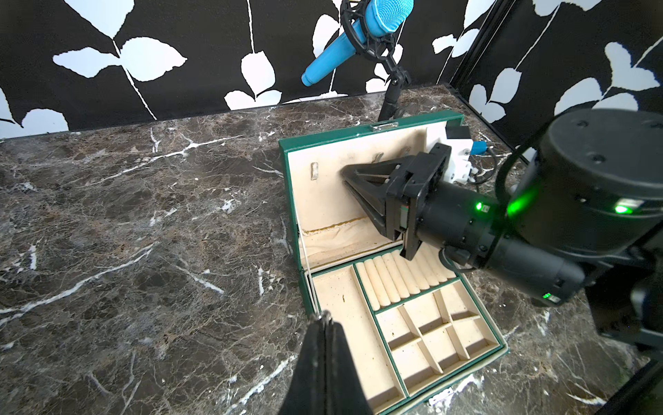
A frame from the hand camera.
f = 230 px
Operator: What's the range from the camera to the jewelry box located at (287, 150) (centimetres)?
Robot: 22.9 centimetres.
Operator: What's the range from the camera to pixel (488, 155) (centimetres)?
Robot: 58.9 centimetres.
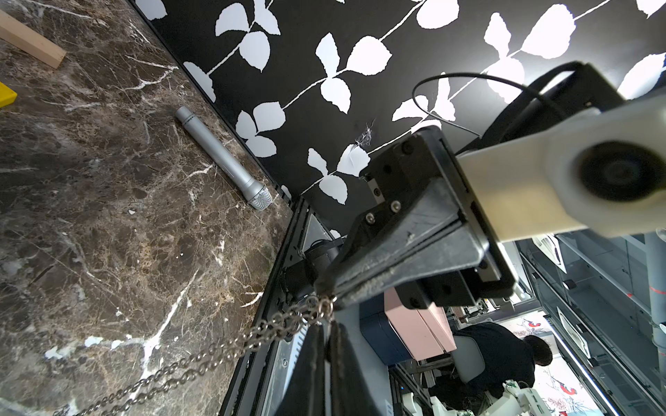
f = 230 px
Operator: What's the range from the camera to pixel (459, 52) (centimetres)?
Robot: 55.6 centimetres.
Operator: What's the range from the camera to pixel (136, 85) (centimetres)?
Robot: 39.1 centimetres.
